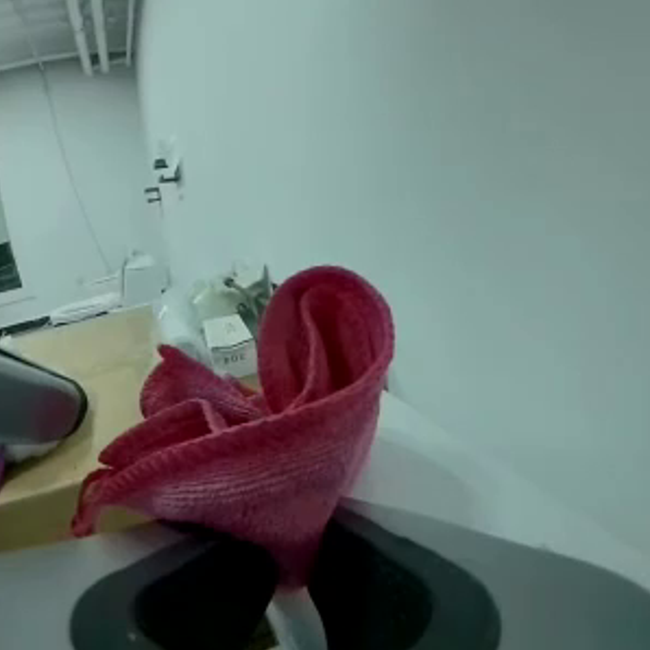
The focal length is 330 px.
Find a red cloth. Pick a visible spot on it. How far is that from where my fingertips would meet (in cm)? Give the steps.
Where the fingertips would meet: pixel (277, 486), depth: about 10.7 cm
Red cloth: pixel (230, 459), depth: about 7.5 cm
Forward = object depth - fingertip depth = 7.5 - 10.7 = -3.2 cm
Right of the fingertips: about -0.9 cm
Down from the fingertips: about -2.2 cm
Straight-line distance = sqrt(forward^2 + right^2 + down^2) = sqrt((-3.2)^2 + (-0.9)^2 + (-2.2)^2) = 4.0 cm
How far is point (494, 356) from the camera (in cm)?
23.7
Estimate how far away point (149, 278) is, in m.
1.79
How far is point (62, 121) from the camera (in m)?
2.53
